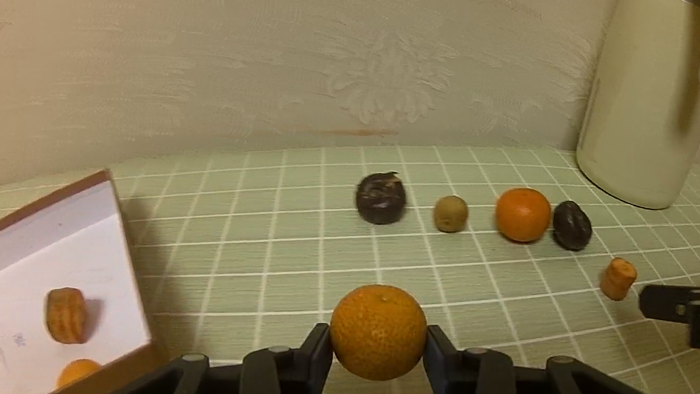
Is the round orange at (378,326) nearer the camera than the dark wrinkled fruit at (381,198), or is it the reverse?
round orange

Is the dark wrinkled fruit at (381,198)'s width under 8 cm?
yes

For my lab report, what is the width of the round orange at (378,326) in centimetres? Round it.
3

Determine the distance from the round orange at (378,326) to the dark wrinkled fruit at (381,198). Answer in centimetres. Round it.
16

